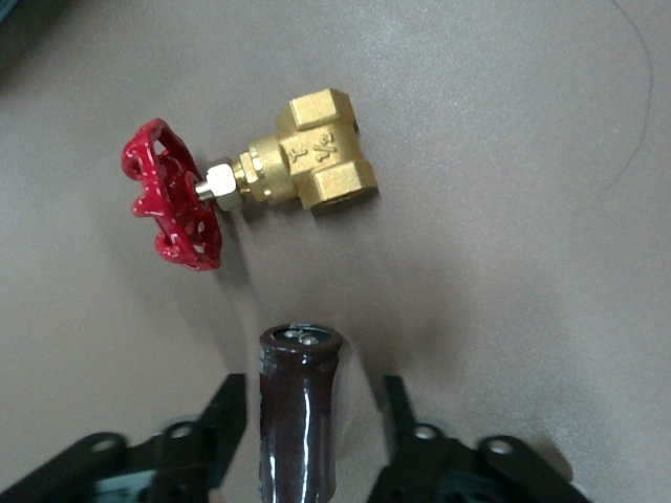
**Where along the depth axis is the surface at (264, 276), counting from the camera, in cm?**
16 centimetres

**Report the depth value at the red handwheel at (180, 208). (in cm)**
13 centimetres

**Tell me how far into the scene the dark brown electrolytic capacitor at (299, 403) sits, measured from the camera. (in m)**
0.13 metres

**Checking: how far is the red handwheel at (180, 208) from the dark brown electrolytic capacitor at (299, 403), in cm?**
7 centimetres

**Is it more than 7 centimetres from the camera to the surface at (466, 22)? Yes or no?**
yes

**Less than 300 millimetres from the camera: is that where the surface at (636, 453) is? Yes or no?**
yes

